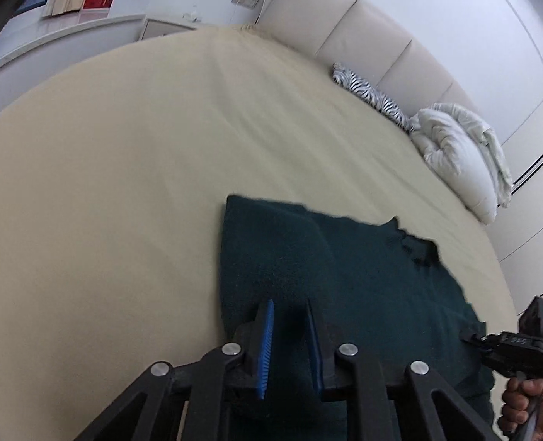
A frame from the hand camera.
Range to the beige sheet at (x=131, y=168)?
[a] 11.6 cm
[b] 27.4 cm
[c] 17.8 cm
[c]
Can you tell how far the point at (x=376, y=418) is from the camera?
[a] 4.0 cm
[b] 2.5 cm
[a]
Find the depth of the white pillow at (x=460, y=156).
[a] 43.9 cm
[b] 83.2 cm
[b]
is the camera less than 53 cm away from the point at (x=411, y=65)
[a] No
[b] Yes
[a]
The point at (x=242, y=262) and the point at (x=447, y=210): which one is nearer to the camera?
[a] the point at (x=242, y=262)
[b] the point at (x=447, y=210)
[a]
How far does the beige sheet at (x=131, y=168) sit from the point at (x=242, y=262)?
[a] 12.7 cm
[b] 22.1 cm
[a]
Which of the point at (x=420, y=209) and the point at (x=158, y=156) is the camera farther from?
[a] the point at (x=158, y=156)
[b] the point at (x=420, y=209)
[b]
